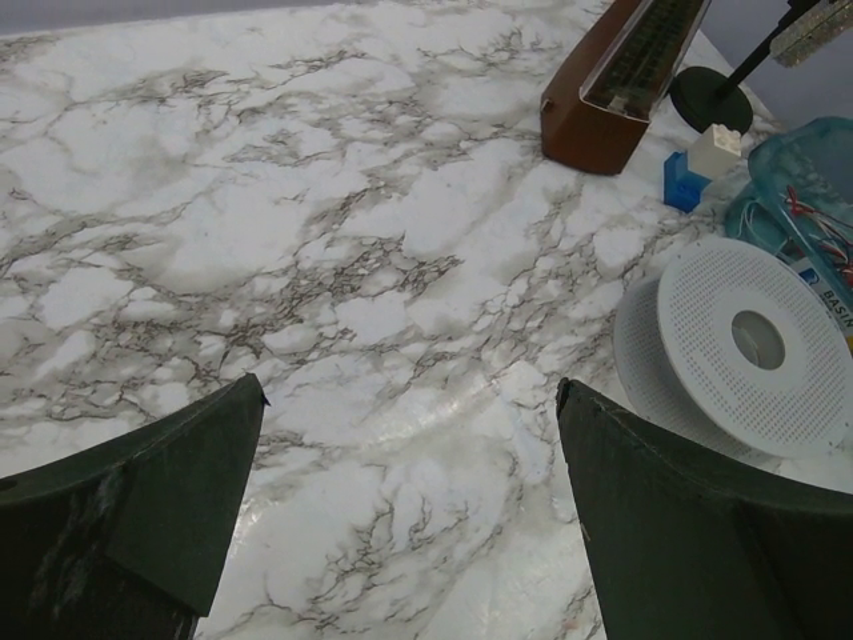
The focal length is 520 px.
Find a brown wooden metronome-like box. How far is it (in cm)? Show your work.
Pixel: (603, 96)
Opposite edges: (574, 49), (662, 97)
Apparent size = sqrt((662 - 574)**2 + (97 - 49)**2) = 100 px
True size ~ 10.1 cm
Distance from the camera = focal length * true size / apparent size = 520 * 10.1 / 100 = 52.5 cm
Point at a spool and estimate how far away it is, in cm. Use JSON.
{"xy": [733, 356], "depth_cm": 42.1}
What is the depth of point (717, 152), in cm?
52.0
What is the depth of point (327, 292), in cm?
41.7
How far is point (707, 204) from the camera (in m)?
0.593
